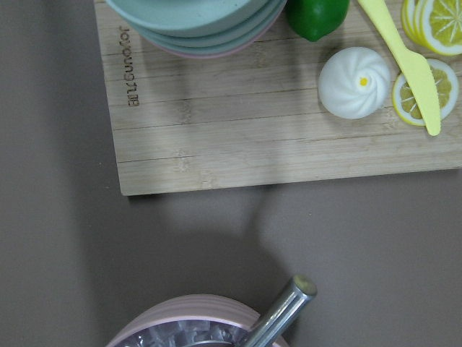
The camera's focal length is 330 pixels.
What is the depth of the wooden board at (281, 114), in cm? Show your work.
Real size ≈ 14.6 cm
Edges: (275, 22), (287, 182)
Apparent size = √((287 − 275)² + (182 − 22)²) = 160 px
Depth = focal length × real size ÷ apparent size = 330 × 14.6 ÷ 160 = 30.1 cm
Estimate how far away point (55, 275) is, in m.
0.356
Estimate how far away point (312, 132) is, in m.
0.313
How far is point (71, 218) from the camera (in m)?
0.346
